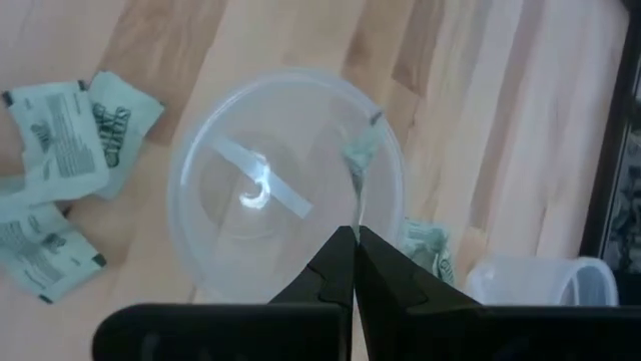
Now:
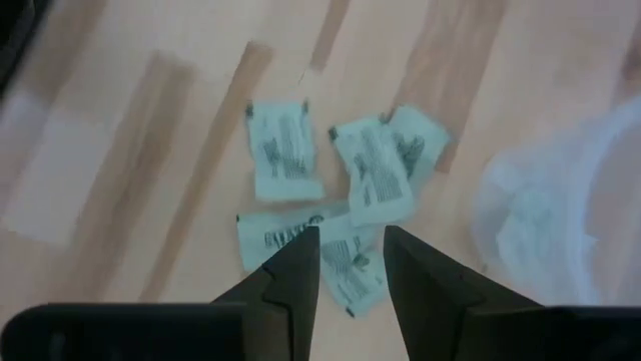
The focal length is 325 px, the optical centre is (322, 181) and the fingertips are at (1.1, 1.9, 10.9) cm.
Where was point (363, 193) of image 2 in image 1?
[43, 166]
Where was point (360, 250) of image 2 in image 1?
[47, 230]
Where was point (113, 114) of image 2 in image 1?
out of view
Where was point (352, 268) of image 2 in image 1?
[41, 250]
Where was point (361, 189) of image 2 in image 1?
[42, 162]
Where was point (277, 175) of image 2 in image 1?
out of view
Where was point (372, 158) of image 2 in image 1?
[58, 129]
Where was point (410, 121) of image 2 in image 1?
[112, 90]
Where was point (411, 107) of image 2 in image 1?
[113, 75]
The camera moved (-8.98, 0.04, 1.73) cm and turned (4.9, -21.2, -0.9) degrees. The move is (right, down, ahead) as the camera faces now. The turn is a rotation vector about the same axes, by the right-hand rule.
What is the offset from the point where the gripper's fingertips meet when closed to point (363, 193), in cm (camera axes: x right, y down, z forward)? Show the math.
Same point in image 1: (43, 166)
Lens distortion: small
With the camera's turn undone = (43, 166) rotated by (-4.9, 21.2, 0.9) degrees = (207, 192)
Parallax in x = 207 - 363 = -156 px
Pixels from centre = 207 - 322 = -115 px
Depth = (focal length * move right - pixels from centre * move ahead) / parallax = (325 * (-8.98) - (-115) * 1.73) / (-156) = (-2918.5 - (-198.95)) / (-156) = -2719.55 / (-156) = 17.4 cm
Right of the camera = (x - centre x) * depth / focal length = (363 - 322) * 17.4 / 325 = 2.2 cm
Down from the camera = (y - centre y) * depth / focal length = (193 - 181) * 17.4 / 325 = 0.6 cm
From the fingertips = (right, down, depth) - fingertips = (2.2, 0.6, 17.4) - (1.1, 1.9, 10.9) = (1.1, -1.3, 6.5) cm
Between the fingers? no
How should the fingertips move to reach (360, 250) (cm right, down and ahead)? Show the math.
Same point in image 1: (47, 230)
Lens distortion: small
With the camera's turn undone = (47, 230) rotated by (-4.9, 21.2, 0.9) degrees = (207, 244)
Parallax in x = 207 - 360 = -153 px
Pixels from centre = 207 - 322 = -115 px
Depth = (focal length * move right - pixels from centre * move ahead) / parallax = (325 * (-8.98) - (-115) * 1.73) / (-153) = (-2918.5 - (-198.95)) / (-153) = -2719.55 / (-153) = 17.8 cm
Right of the camera = (x - centre x) * depth / focal length = (360 - 322) * 17.8 / 325 = 2.1 cm
Down from the camera = (y - centre y) * depth / focal length = (250 - 181) * 17.8 / 325 = 3.8 cm
From the fingertips = (right, down, depth) - fingertips = (2.1, 3.8, 17.8) - (1.1, 1.9, 10.9) = (1.0, 1.9, 6.9) cm
Between the fingers? no
